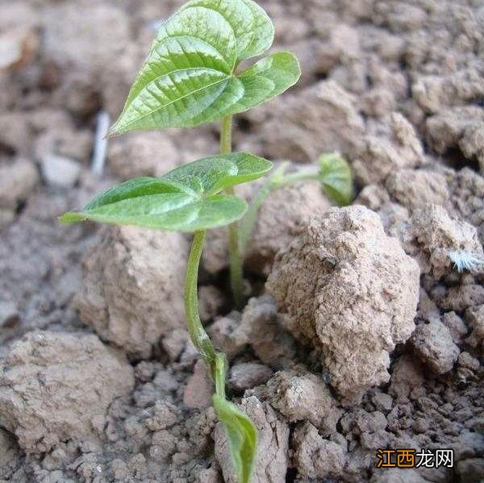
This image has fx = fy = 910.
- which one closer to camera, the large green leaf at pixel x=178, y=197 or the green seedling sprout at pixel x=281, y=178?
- the large green leaf
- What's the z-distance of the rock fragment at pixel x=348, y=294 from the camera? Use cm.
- 18.5 cm
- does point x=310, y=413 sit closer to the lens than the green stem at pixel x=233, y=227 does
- yes
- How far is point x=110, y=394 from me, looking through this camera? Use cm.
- 20.6 cm
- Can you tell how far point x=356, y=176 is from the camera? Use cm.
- 23.1 cm
